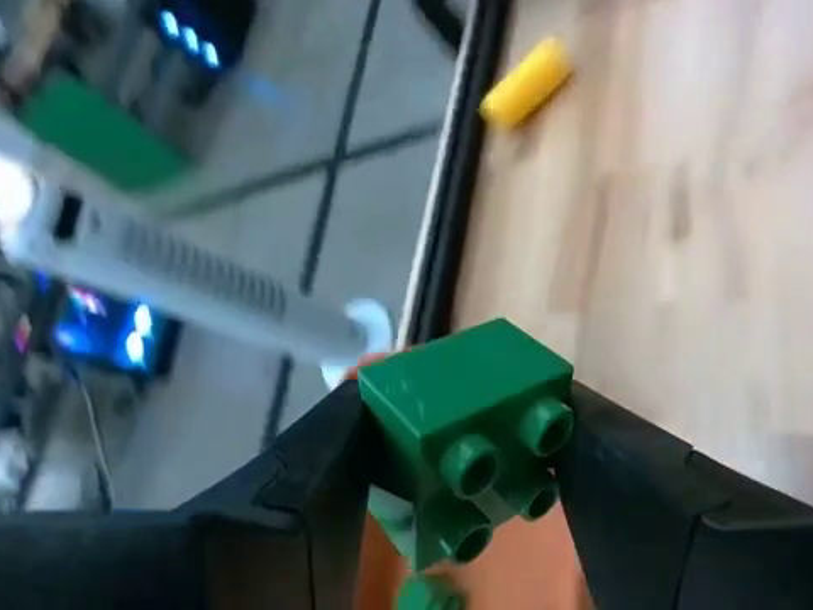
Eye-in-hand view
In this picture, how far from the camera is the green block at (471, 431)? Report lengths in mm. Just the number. 83
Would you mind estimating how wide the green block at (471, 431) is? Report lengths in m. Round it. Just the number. 0.03
